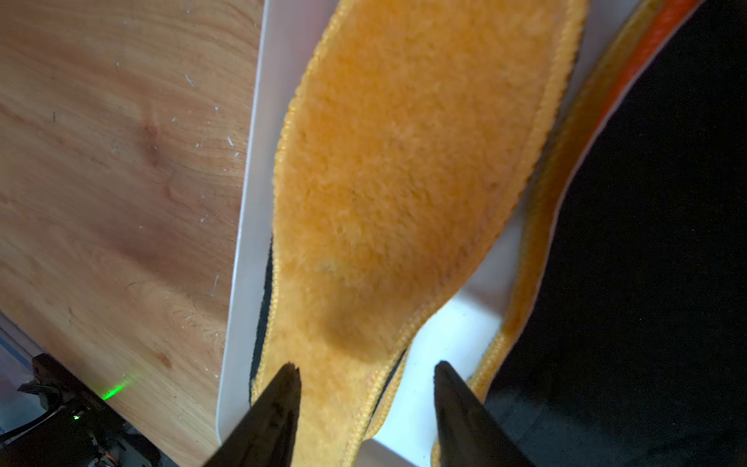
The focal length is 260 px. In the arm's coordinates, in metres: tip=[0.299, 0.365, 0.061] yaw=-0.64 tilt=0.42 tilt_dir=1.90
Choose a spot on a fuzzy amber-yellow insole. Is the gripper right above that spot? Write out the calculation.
Fuzzy amber-yellow insole: at (421, 112)
Going straight down, the gripper lands at: (372, 363)
Offset right in the image ≈ 0.012 m
Offset up in the image ≈ 0.085 m
Image right, in the arm's axes = (cos(yaw), sin(yaw)) = (cos(-0.64), sin(-0.64)) = (0.802, -0.597)
Image up, in the arm's axes = (-sin(yaw), cos(yaw)) = (0.597, 0.802)
Move = offset right × image right + offset up × image up = 0.012 × (0.802, -0.597) + 0.085 × (0.597, 0.802) = (0.060, 0.061) m
Target = tip + move = (0.299, 0.365) + (0.060, 0.061) = (0.359, 0.426) m
Distance to move = √(0.060² + 0.061²) = 0.086 m
Lined up (within 0.02 m)? 0.086 ≥ 0.02, so no
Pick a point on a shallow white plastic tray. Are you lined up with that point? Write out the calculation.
Shallow white plastic tray: at (455, 336)
Going straight down, the gripper lands at: (372, 363)
Offset right in the image ≈ 0.029 m
Offset up in the image ≈ -0.005 m (as if seen from straight overhead; perspective puts the point's pixel above the landing spot)
Image right, in the arm's axes = (cos(yaw), sin(yaw)) = (cos(-0.64), sin(-0.64)) = (0.802, -0.597)
Image up, in the arm's axes = (-sin(yaw), cos(yaw)) = (0.597, 0.802)
Move = offset right × image right + offset up × image up = 0.029 × (0.802, -0.597) + (-0.005) × (0.597, 0.802) = (0.020, -0.021) m
Target = tip + move = (0.299, 0.365) + (0.020, -0.021) = (0.319, 0.344) m
Distance to move = √(0.020² + (-0.021)²) = 0.029 m
Lined up (within 0.02 m)? 0.029 ≥ 0.02, so no
